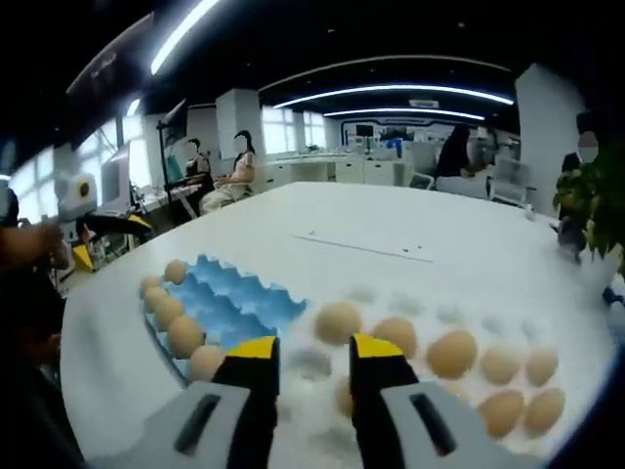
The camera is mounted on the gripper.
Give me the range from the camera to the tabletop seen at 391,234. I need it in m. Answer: About 0.408 m
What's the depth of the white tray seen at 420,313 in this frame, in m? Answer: About 0.174 m
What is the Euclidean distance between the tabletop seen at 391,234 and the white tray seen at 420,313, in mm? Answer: About 254 mm
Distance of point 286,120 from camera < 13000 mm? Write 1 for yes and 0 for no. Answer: 1
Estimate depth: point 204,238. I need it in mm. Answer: About 477 mm
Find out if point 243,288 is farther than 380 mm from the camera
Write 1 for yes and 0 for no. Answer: 0
